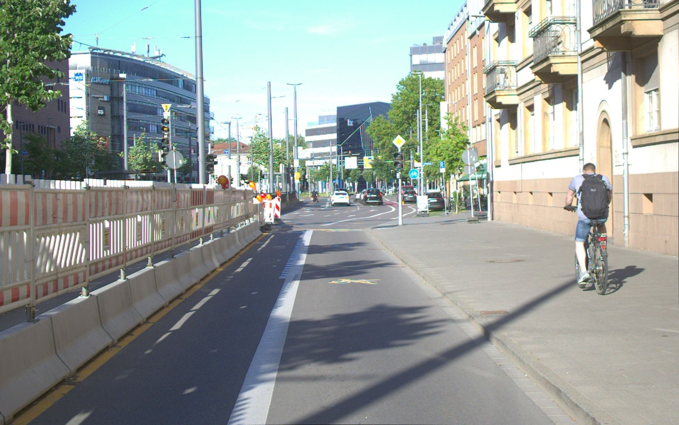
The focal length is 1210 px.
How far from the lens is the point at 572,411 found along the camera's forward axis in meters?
8.62

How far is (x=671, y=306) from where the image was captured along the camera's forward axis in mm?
14225

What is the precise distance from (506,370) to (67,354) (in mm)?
3728

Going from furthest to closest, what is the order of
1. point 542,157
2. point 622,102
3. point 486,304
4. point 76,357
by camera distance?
point 542,157 > point 622,102 > point 486,304 > point 76,357

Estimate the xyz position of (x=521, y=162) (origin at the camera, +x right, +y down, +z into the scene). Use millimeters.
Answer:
(6703, -1654, 44123)

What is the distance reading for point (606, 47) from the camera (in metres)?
29.0

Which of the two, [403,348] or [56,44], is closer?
[403,348]

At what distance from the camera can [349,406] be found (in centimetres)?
879

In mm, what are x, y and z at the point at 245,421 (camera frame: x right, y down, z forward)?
(-616, 1424, 8174)

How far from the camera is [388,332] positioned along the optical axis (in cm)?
1323

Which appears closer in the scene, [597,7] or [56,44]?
[56,44]

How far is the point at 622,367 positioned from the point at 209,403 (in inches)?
135

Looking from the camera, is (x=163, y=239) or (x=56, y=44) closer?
(x=163, y=239)

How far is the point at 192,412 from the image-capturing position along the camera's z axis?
853cm

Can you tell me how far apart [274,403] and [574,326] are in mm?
4881

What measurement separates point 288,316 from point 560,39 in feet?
79.2

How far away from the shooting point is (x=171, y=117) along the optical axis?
44.3m

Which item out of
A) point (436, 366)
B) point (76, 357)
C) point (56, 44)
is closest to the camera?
point (76, 357)

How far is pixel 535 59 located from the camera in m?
40.2

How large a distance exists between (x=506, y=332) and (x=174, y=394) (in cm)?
449

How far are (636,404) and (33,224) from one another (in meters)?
4.56

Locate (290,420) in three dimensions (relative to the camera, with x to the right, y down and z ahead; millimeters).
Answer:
(-321, 1429, 8231)

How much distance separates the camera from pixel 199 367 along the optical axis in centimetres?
1053
